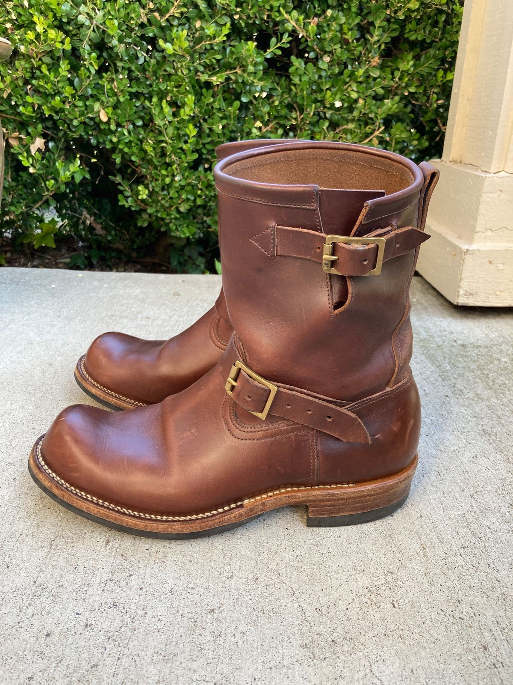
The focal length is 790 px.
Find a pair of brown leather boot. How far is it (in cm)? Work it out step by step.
Location: (265, 360)
Edges: (133, 530), (423, 163)
Span in pixels = √((423 - 133)² + (530 - 163)²) = 468 px
True span ≈ 38.8 cm
Distance = focal length · true span / span in pixels = 790 · 38.8 / 468 = 65.5 cm
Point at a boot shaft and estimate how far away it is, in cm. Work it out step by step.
Location: (290, 262)
Edges: (309, 142), (336, 397)
Span in pixels = √((336 - 309)² + (397 - 142)²) = 256 px
True span ≈ 20.0 cm
Distance = focal length · true span / span in pixels = 790 · 20.0 / 256 = 61.7 cm
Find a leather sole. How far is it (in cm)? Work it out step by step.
Location: (239, 512)
Edges: (56, 501), (403, 501)
Span in pixels = 403 - 56 = 347 px
True span ≈ 29.7 cm
Distance = focal length · true span / span in pixels = 790 · 29.7 / 347 = 67.6 cm
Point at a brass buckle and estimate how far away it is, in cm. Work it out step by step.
Location: (352, 242)
Edges: (322, 253), (384, 251)
Span in pixels = √((384 - 322)² + (253 - 251)²) = 62 px
True span ≈ 4.5 cm
Distance = focal length · true span / span in pixels = 790 · 4.5 / 62 = 57.3 cm
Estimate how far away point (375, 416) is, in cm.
66.6
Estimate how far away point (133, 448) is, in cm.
66.4
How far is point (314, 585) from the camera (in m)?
0.629
